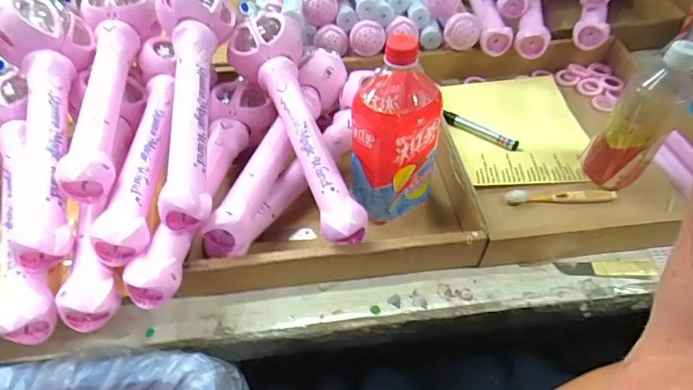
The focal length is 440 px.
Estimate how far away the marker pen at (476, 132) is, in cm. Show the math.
Edges: (443, 115), (518, 147)
Real span across the line of sight ≈ 12.0 cm
Apparent span = √((518 − 443)² + (147 − 115)²) = 82 px
Distance from the camera = focal length × real span / apparent span = 440 × 12.0 / 82 = 64.4 cm
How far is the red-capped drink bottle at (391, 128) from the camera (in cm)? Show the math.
Edges: (396, 34), (396, 217)
Real span across the line of sight ≈ 20.4 cm
Apparent span = 217 − 34 = 183 px
Distance from the camera = focal length × real span / apparent span = 440 × 20.4 / 183 = 49.0 cm
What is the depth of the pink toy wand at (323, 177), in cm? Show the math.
Edges: (246, 19), (363, 236)
Real span across the line of sight ≈ 30.0 cm
Apparent span = √((363 − 246)² + (236 − 19)²) = 247 px
Distance from the camera = focal length × real span / apparent span = 440 × 30.0 / 247 = 53.4 cm
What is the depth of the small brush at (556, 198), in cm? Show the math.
Edges: (504, 197), (617, 197)
Real span across the line of sight ≈ 14.4 cm
Apparent span = 617 − 504 = 113 px
Distance from the camera = focal length × real span / apparent span = 440 × 14.4 / 113 = 56.1 cm
